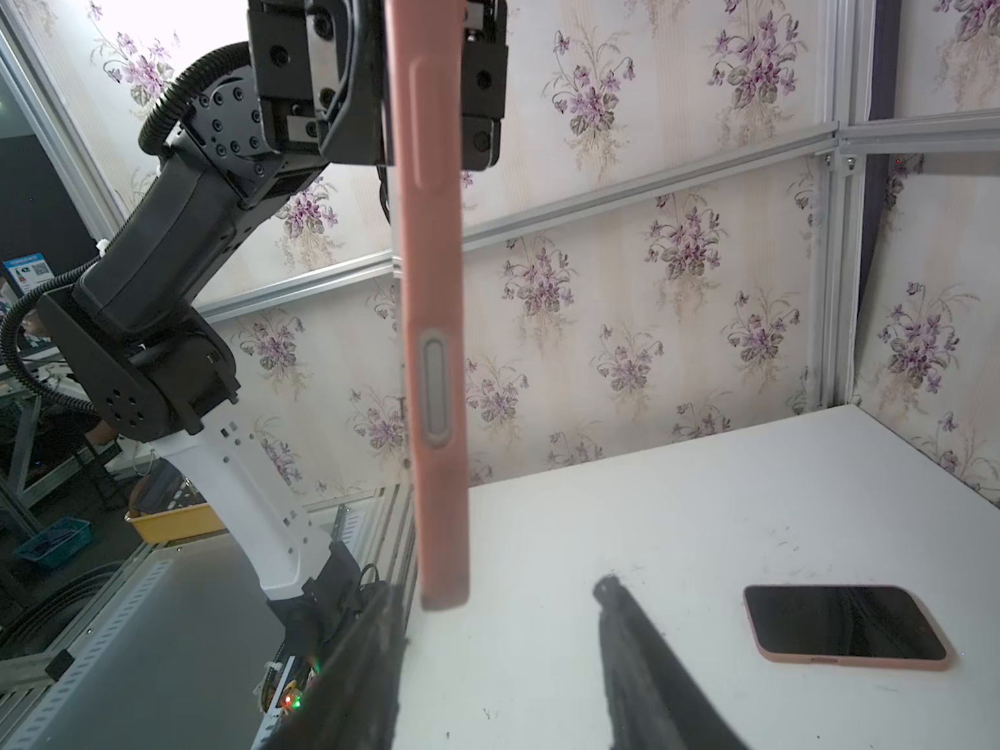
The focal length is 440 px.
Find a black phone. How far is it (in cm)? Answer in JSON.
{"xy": [814, 624], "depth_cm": 43.3}
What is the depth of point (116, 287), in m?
0.33
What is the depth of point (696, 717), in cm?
6.1
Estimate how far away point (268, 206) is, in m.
0.30
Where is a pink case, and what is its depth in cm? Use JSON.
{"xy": [420, 96], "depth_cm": 6.9}
